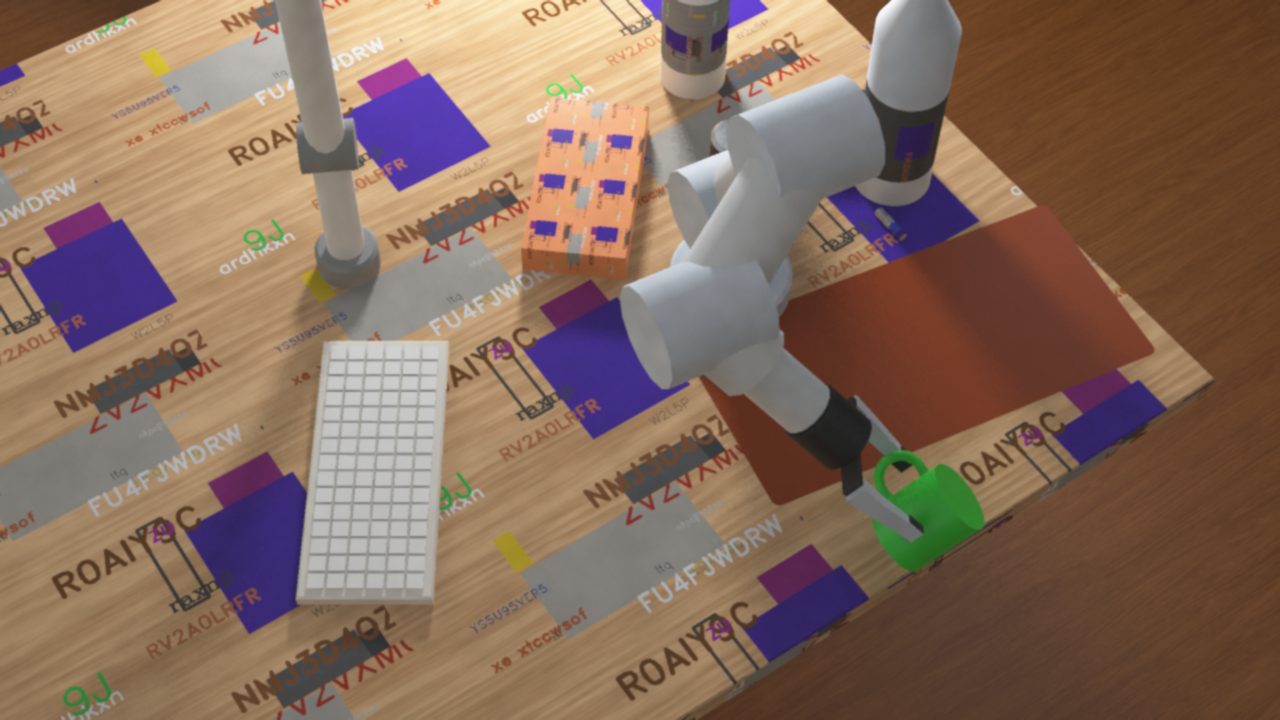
lens-to-mug at (931, 508) distance	5.8 feet.
camera distance point (1270, 635) minus the keyboard at (375, 475)	2.8 feet.
the battery at (890, 224) depth from viewpoint	6.8 feet.
nearer to lens (point (869, 190) / point (717, 231))	Point (717, 231).
